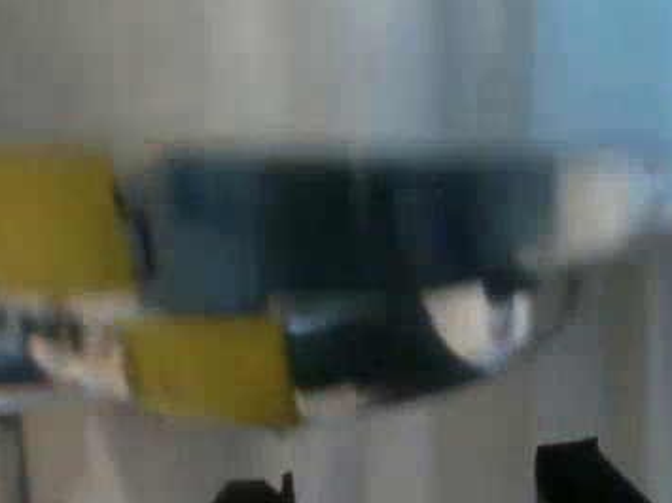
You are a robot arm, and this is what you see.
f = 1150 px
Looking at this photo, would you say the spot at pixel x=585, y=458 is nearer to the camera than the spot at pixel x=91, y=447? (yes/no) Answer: Yes
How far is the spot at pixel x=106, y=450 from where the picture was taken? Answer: 8.1 inches
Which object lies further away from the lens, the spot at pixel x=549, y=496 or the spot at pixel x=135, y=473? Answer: The spot at pixel x=135, y=473
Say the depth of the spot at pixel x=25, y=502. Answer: 8.2 inches
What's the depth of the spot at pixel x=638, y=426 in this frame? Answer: 7.5 inches
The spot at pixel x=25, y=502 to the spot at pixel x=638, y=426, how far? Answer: 4.3 inches
